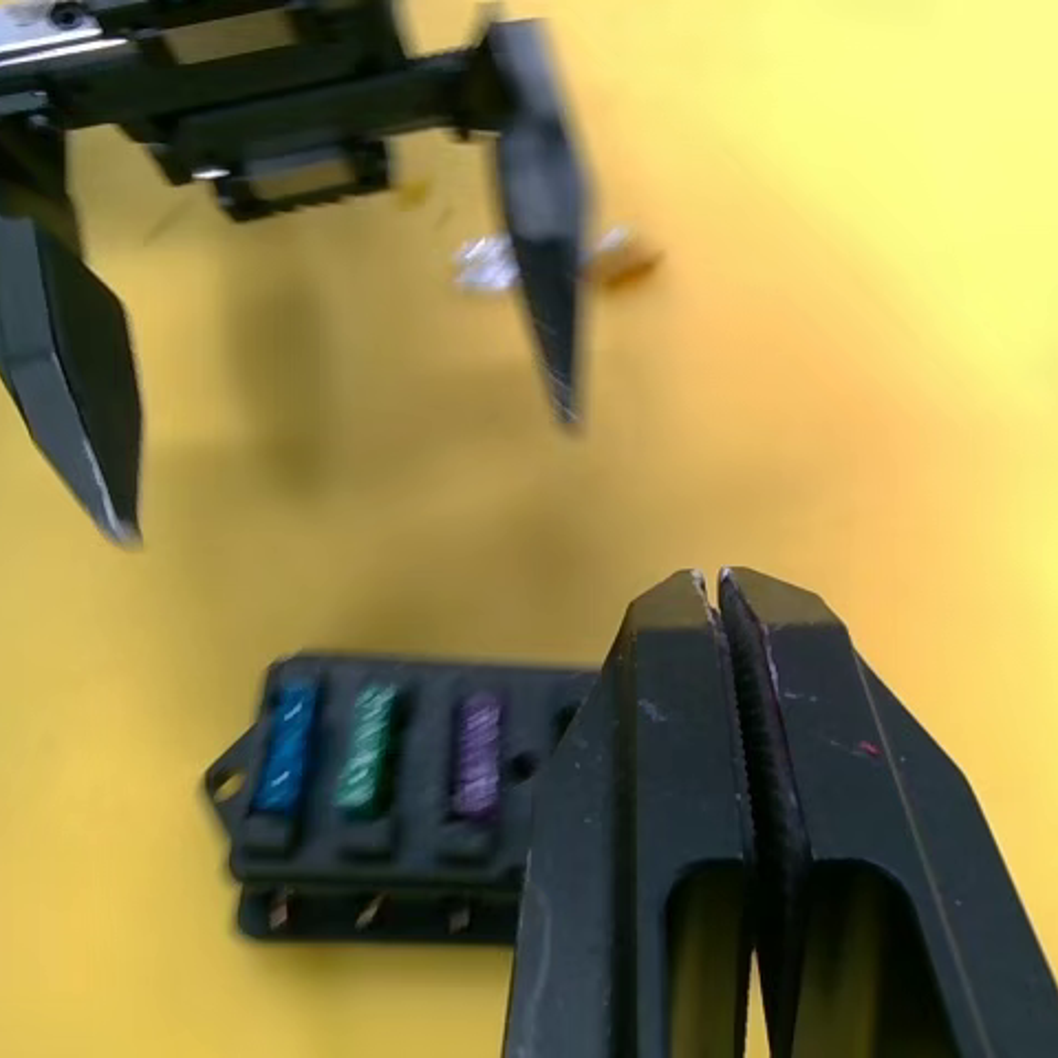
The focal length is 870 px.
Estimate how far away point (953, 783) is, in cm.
6.7
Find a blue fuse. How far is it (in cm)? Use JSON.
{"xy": [296, 699], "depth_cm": 14.8}
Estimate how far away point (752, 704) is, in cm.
7.3
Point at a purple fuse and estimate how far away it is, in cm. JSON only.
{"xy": [477, 710], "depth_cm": 15.2}
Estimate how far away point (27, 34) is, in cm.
14.4
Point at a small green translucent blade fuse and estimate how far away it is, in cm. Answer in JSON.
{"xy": [360, 792], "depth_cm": 14.0}
